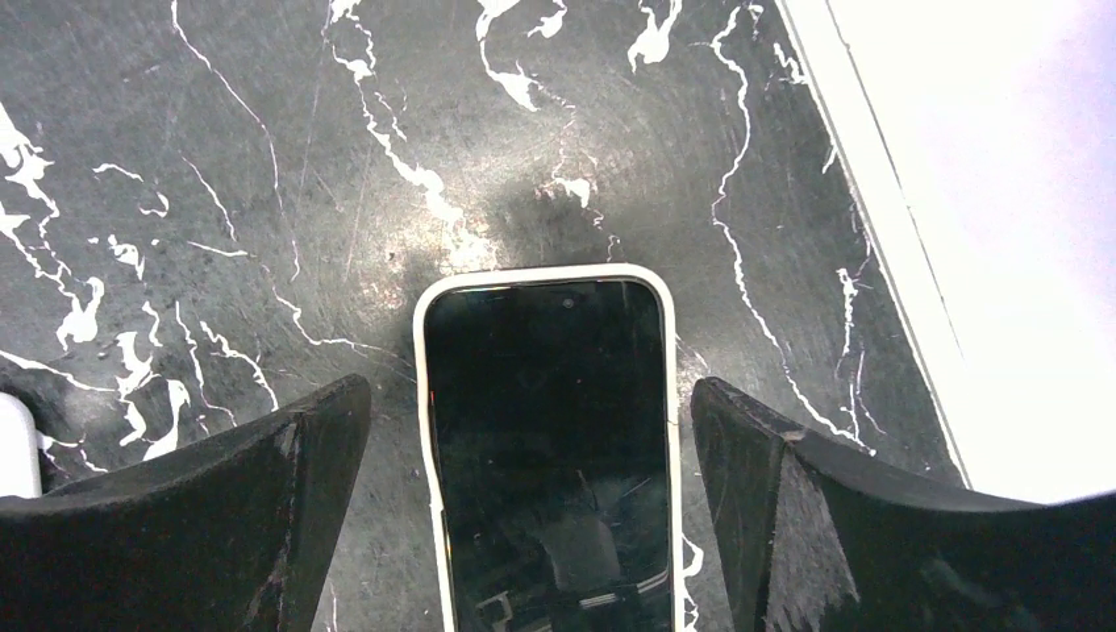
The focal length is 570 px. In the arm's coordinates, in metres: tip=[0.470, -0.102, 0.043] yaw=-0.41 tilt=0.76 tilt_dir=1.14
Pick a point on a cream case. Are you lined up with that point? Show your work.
Cream case: at (546, 435)
Spot straight below the gripper: (530, 372)
Gap right in the image ≈ 0.005 m
Gap up in the image ≈ -0.020 m
Image right, in the arm's axes = (cos(yaw), sin(yaw)) = (cos(-0.41), sin(-0.41)) = (0.917, -0.399)
Image up, in the arm's axes = (-sin(yaw), cos(yaw)) = (0.399, 0.917)
Move = gap right * image right + gap up * image up = 0.005 * (0.917, -0.399) + (-0.020) * (0.399, 0.917) = (-0.003, -0.020) m
New position = tip + move = (0.470, -0.102) + (-0.003, -0.020) = (0.467, -0.122) m
Distance to move = sqrt((-0.003)^2 + (-0.020)^2) = 0.02022 m
Lined up (within 0.02 m)? 0.02022 >= 0.02, so no
